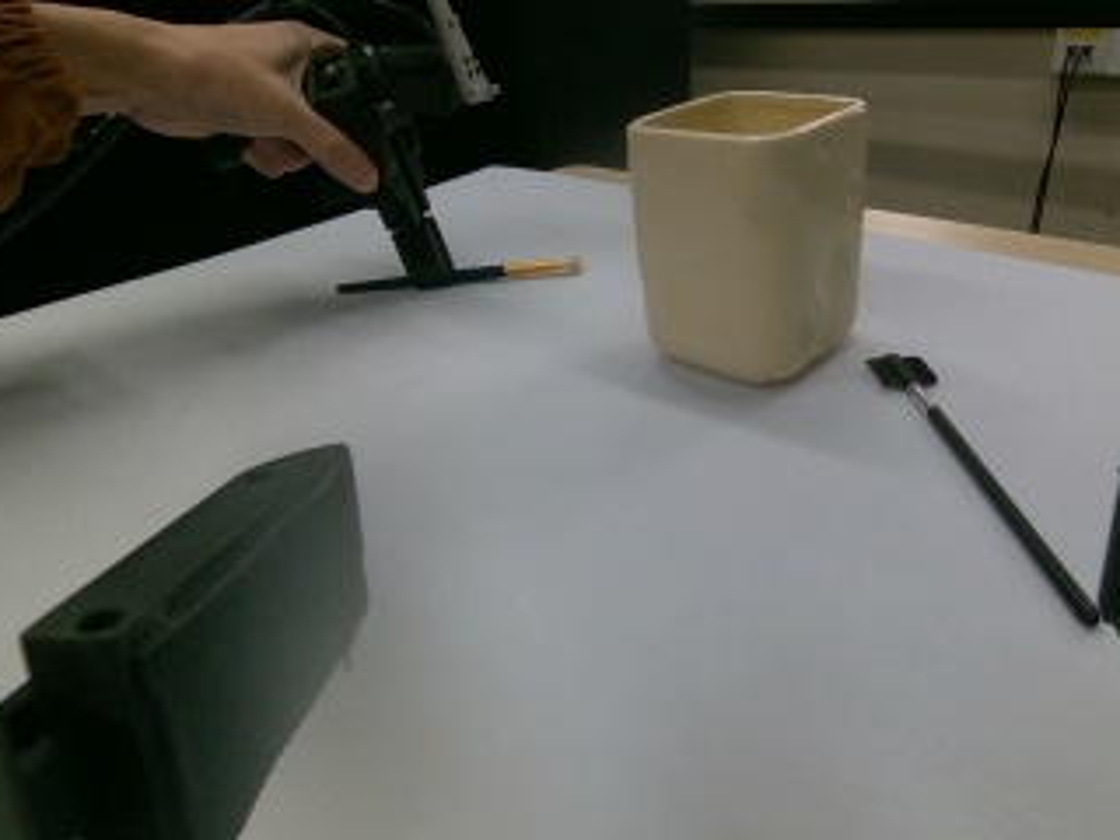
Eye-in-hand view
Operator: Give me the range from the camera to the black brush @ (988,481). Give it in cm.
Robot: 26.9 cm
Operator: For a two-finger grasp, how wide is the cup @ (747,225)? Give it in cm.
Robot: 9.6 cm
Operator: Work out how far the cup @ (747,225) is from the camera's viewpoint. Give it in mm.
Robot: 299 mm
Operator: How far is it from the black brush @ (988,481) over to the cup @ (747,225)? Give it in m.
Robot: 0.132 m
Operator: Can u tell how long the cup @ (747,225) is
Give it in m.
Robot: 0.139 m
